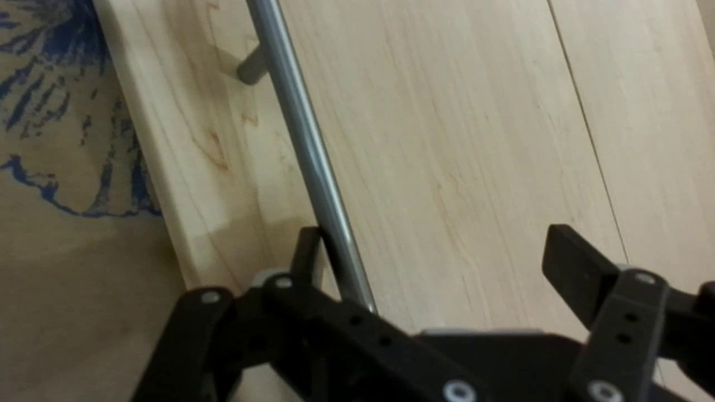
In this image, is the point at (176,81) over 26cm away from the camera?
Nope
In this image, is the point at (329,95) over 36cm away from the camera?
Nope
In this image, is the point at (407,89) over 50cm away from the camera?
Nope
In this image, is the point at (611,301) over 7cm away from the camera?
Yep
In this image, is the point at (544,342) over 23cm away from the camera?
Nope
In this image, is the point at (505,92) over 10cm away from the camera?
Yep
